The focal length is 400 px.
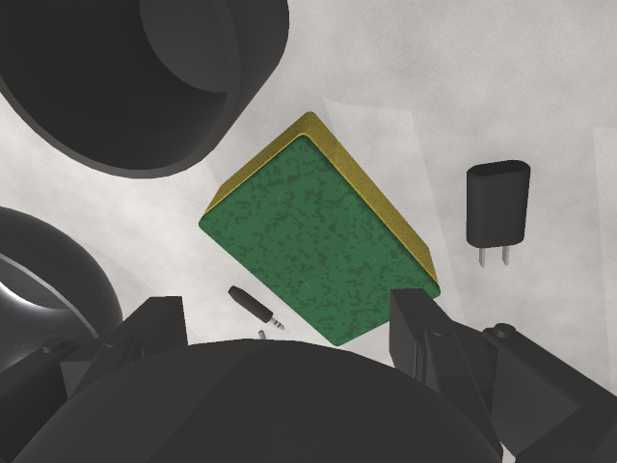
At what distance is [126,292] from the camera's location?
0.282 metres

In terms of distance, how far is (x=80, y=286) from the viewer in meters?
0.205

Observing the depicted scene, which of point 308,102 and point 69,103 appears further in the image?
point 308,102

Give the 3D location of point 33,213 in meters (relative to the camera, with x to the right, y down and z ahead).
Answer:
(-0.173, -0.011, 0.251)

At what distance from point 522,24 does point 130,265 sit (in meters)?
0.258

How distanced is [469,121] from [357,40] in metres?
0.067

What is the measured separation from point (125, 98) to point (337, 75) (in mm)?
94

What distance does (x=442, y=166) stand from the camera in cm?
20.9

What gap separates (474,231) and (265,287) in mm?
135

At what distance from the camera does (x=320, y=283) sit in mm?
207

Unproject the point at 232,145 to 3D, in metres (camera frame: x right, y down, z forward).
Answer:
(-0.041, -0.046, 0.214)

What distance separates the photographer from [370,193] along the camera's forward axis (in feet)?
0.654

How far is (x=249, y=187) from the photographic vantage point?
0.180 m

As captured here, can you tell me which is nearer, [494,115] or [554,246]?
[494,115]

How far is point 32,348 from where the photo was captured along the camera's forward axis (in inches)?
11.55

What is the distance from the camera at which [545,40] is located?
174mm

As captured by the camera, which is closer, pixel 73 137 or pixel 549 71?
pixel 73 137
